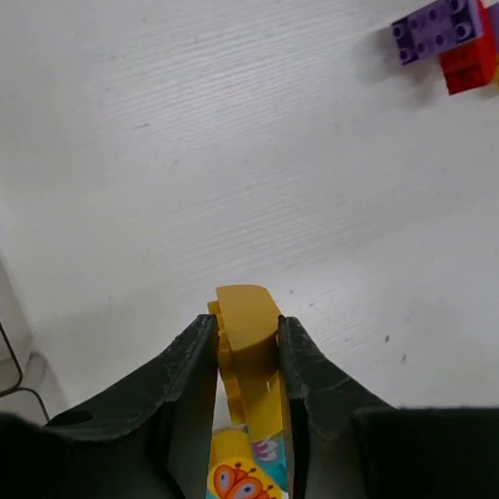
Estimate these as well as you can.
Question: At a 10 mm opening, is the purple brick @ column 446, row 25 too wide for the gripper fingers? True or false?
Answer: True.

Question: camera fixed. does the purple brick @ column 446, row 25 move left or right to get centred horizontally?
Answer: Left.

